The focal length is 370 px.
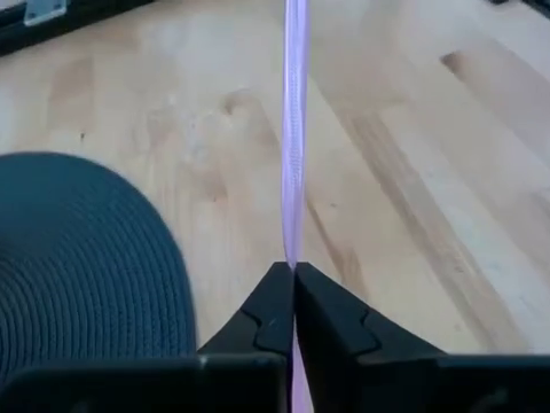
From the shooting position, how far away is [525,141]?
23.5 centimetres

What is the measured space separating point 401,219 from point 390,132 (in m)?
0.068

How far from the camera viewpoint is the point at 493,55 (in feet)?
0.920

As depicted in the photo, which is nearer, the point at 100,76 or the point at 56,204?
the point at 56,204

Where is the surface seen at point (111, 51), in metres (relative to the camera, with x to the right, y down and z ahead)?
(-0.167, -0.159, 0.370)

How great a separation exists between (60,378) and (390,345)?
48 millimetres

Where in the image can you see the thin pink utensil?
(293,126)

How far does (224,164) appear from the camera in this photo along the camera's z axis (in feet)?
0.861

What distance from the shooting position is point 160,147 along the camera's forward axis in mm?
282

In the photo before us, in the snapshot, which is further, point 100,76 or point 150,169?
point 100,76

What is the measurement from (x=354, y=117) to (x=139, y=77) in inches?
7.99

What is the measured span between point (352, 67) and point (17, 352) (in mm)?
301

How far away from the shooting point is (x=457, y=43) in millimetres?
294

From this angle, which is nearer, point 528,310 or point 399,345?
point 399,345

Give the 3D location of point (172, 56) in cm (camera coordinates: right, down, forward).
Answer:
(-9.7, -14.1, 34.6)

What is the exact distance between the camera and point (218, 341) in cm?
6.2

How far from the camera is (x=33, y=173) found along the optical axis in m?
0.283

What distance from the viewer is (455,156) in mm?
236
